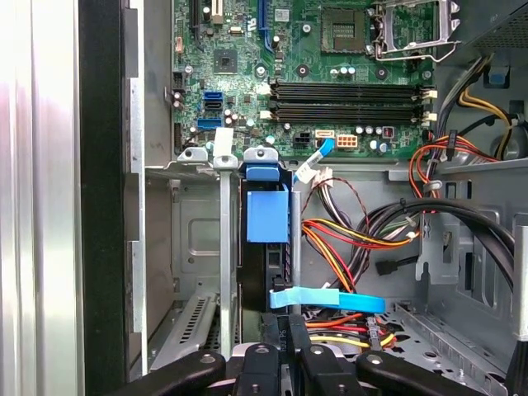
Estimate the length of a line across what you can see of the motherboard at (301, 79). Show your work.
Physical size ≈ 24.2 cm
Opposite edges: (172, 79), (433, 79)
Size in the image = 433 - 172 = 261 px
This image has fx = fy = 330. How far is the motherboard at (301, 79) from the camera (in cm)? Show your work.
Distance = focal length × physical size / size in the image = 330 × 24.2 / 261 = 30.6 cm
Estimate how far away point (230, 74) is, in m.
0.300
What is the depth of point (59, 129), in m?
0.315
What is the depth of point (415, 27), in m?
0.304
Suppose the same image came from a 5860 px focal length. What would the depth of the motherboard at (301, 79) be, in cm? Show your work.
Distance = focal length × physical size / size in the image = 5860 × 24.2 / 261 = 543.3 cm
